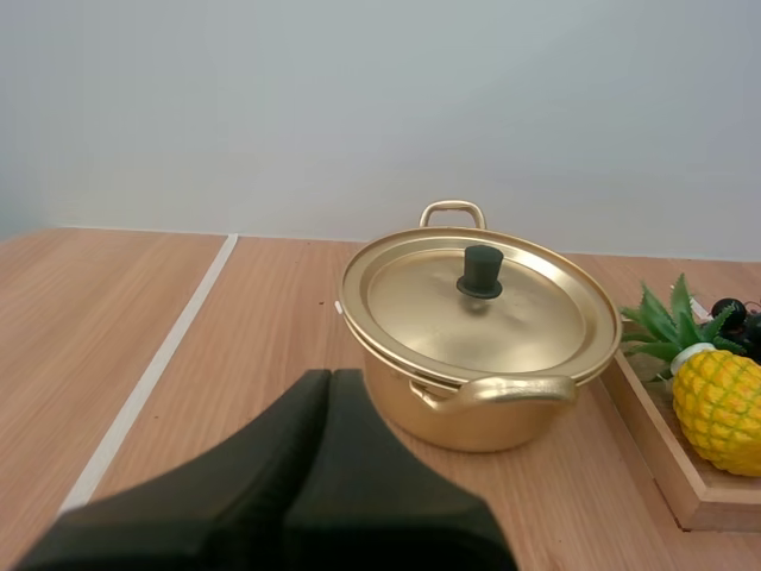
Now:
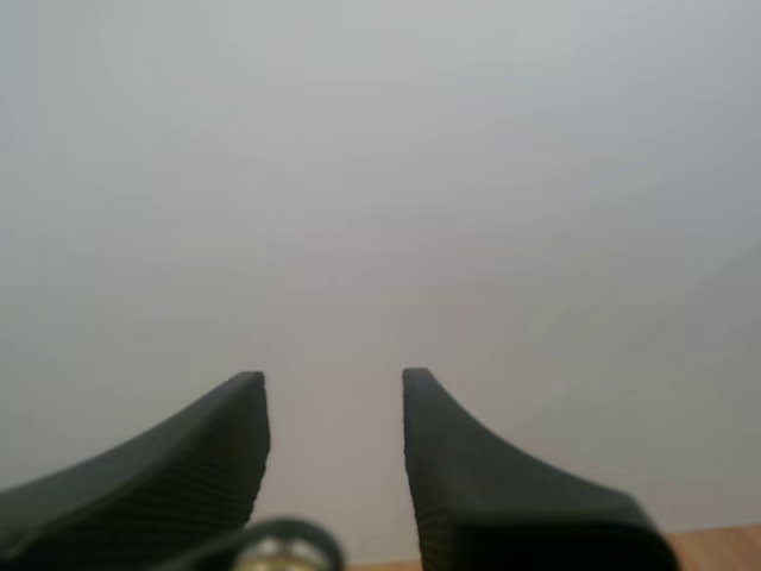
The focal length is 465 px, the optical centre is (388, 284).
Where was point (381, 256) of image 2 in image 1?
out of view
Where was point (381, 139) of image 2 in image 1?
out of view
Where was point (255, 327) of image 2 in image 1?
out of view
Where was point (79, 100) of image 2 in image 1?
out of view
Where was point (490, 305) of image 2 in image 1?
out of view
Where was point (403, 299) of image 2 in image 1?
out of view
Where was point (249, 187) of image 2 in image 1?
out of view
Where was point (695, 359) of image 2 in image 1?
out of view
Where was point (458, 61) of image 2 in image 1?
out of view
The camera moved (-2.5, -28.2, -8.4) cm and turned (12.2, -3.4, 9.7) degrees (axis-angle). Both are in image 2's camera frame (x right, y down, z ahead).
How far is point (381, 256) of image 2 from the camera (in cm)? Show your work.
Same point in image 1: out of view, so can't triangulate
Estimated depth ≈ 43.2 cm
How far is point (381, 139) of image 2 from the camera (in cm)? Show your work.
Same point in image 1: out of view, so can't triangulate
Estimated depth ≈ 39.5 cm
